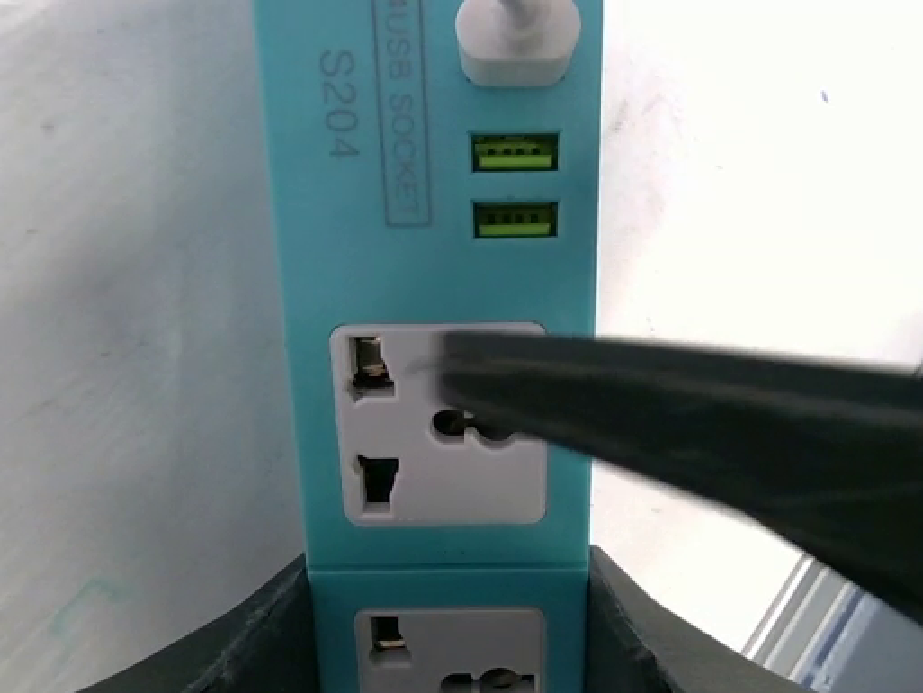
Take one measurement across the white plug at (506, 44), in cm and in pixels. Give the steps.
Real span ≈ 1.6 cm
Opposite edges: (459, 44), (576, 44)
Apparent span = 576 - 459 = 117 px
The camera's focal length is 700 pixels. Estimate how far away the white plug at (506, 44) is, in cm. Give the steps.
Distance from the camera = focal length × real span / apparent span = 700 × 1.6 / 117 = 9.6 cm
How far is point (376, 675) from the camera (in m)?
0.125
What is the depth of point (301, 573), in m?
0.122
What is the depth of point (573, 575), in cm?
12.1
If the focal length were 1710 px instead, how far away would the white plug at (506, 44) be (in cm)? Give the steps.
Distance from the camera = focal length × real span / apparent span = 1710 × 1.6 / 117 = 23.4 cm
